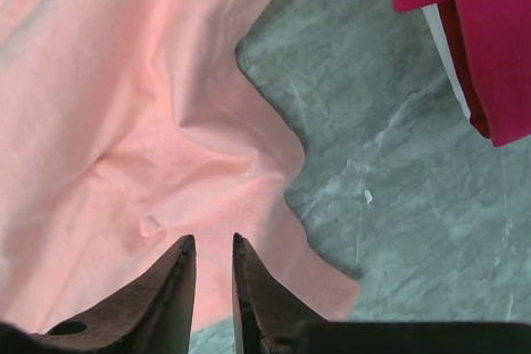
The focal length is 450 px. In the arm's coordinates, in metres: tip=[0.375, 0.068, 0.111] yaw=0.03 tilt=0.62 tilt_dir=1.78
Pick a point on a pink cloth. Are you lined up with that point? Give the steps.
Pink cloth: pixel (64, 121)
Going straight down, the gripper lands at: (240, 184)
Gap right in the picture: about -0.082 m
Gap up in the picture: about 0.034 m
Picture right, in the arm's axes = (cos(yaw), sin(yaw)) = (cos(0.03), sin(0.03)) = (1.000, 0.030)
Picture up, in the arm's axes = (-sin(yaw), cos(yaw)) = (-0.030, 1.000)
Move = gap right * picture right + gap up * picture up = -0.082 * (1.000, 0.030) + 0.034 * (-0.030, 1.000) = (-0.083, 0.032) m
Target = tip + move = (0.375, 0.068) + (-0.083, 0.032) = (0.292, 0.100) m
Distance to move = sqrt((-0.083)^2 + 0.032^2) = 0.089 m
Lined up (within 0.02 m)? 0.089 >= 0.02, so no
